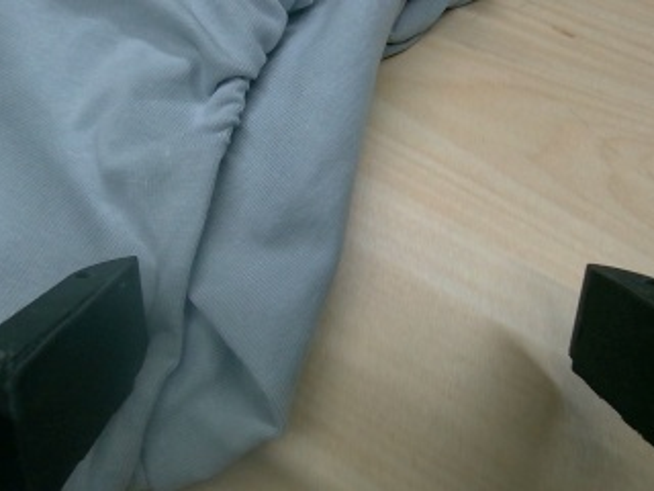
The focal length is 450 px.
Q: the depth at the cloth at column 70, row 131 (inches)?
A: 4.1 inches
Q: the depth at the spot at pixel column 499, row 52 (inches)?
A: 5.8 inches
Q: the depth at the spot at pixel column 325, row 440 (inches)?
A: 3.7 inches
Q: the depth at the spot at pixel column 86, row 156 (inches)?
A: 4.0 inches
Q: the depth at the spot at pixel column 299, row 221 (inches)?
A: 3.7 inches
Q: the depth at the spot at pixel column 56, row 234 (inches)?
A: 3.8 inches
